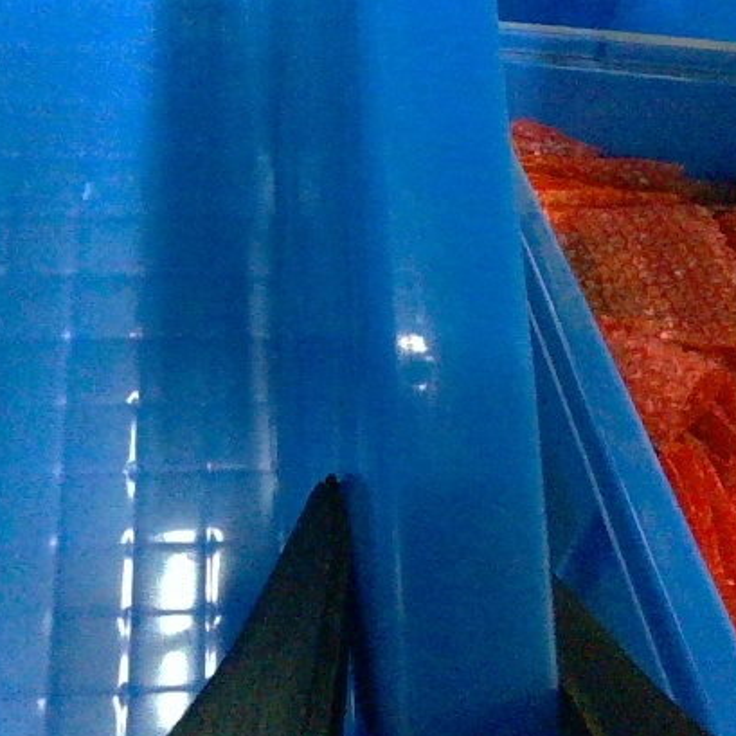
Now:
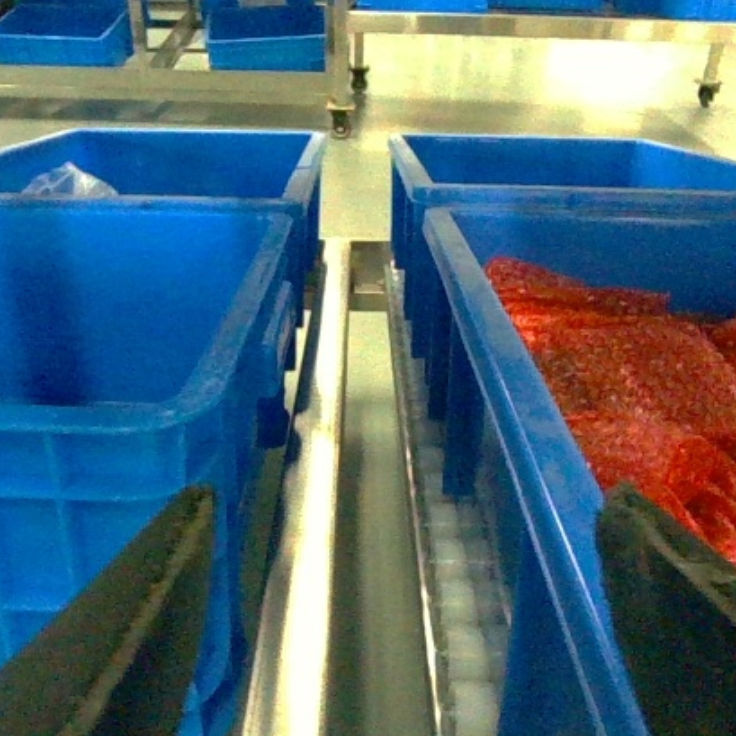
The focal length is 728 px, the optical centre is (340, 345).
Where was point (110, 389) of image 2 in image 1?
hidden
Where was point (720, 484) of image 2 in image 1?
[727, 409]
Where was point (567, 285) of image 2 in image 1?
[585, 153]
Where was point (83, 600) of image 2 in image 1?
on the gripper
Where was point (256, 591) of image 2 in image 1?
hidden
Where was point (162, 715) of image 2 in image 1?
on the gripper
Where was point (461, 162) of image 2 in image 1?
out of view
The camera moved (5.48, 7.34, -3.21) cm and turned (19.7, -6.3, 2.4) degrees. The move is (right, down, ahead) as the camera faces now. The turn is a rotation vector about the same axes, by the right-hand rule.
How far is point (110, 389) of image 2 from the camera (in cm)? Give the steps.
Match in image 1: hidden, so can't triangulate
Depth ≈ 57.8 cm
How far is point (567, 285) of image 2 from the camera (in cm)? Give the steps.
Match in image 1: (585, 153)
Lens distortion: small
Corrected for the turn = (585, 153) rotated by (-19.7, 6.3, -2.4) degrees = (665, 393)
Parallax in y = 393 - 285 = 108 px
Pixels from centre = 393 - 345 = 48 px
Depth = (focal length × move down - pixels from centre × move ahead) / parallax = (728 × 7.34 - 48 × (-3.21)) / 108 = (5343.52 - (-154.08)) / 108 = 5497.6 / 108 = 50.9 cm
